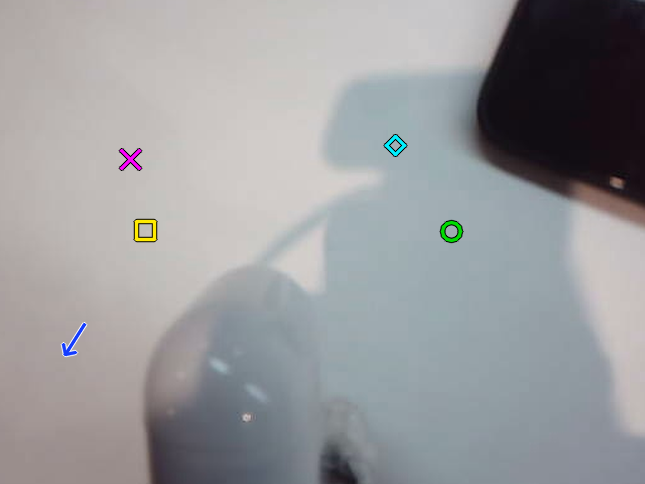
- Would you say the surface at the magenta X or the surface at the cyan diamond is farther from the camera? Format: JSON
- {"answer": "surface at the magenta X"}
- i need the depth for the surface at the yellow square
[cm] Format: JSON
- {"answer_cm": 20.8}
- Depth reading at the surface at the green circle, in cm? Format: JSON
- {"answer_cm": 17.6}
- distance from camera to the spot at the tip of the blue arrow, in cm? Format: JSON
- {"answer_cm": 21.8}
